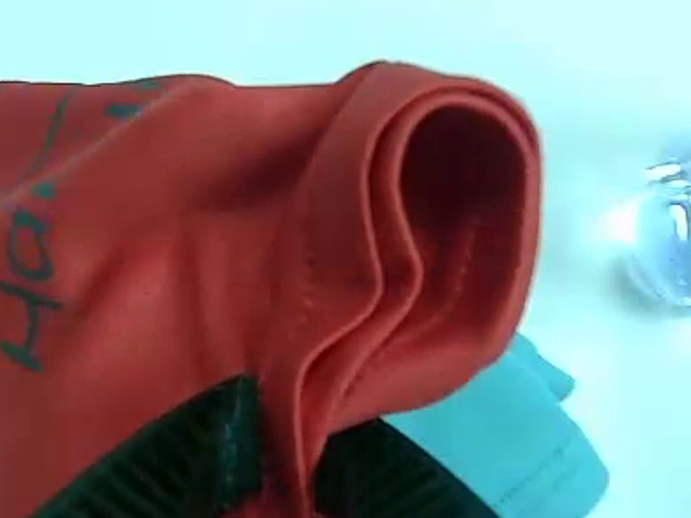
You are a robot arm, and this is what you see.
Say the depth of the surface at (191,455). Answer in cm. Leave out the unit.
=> 11.2
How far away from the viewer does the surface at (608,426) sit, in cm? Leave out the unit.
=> 25.9
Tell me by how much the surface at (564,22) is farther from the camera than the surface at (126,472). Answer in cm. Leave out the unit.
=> 15.3
